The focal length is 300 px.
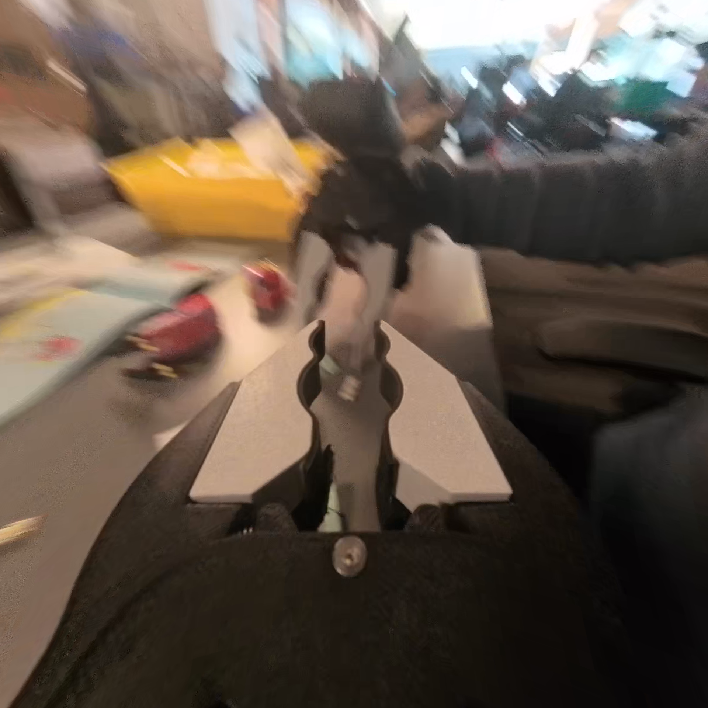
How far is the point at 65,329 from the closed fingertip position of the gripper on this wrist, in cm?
30.4

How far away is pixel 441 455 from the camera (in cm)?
7.2

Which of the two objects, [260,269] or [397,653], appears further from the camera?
[260,269]

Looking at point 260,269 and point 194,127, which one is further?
point 194,127

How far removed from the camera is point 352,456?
194mm

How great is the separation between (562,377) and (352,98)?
135.5 cm

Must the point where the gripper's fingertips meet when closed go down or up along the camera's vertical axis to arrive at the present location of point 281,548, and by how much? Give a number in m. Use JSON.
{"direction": "down", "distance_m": 0.049}

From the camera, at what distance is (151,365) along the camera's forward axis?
24.1 centimetres

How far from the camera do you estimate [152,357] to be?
0.270m

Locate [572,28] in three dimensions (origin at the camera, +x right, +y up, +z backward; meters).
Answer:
(2.651, 3.955, -3.610)

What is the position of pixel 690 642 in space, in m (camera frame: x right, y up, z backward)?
(0.166, -0.142, -0.146)

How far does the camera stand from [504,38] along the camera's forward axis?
3.822 m

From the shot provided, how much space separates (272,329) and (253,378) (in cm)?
21.7

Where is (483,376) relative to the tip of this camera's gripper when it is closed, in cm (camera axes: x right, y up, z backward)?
(10.9, -3.4, -9.9)

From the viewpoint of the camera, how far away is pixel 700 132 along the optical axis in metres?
0.251

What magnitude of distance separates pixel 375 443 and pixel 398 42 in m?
1.719

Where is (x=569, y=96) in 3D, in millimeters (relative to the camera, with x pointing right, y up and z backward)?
(2540, 3040, -3500)

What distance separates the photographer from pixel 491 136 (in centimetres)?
199.3

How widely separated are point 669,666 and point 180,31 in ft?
17.517

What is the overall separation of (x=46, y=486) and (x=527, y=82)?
581.9 cm

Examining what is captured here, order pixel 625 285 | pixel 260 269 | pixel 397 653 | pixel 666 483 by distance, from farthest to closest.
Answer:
pixel 625 285
pixel 260 269
pixel 666 483
pixel 397 653

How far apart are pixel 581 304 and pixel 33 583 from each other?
202.5 cm

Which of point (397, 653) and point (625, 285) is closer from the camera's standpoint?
point (397, 653)

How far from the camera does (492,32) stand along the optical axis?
3.806 meters

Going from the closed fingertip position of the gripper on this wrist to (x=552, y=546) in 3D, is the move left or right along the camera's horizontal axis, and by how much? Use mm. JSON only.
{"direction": "right", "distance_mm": 37}

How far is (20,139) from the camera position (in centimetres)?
34.5

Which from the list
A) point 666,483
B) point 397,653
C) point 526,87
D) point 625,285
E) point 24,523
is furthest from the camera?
point 526,87
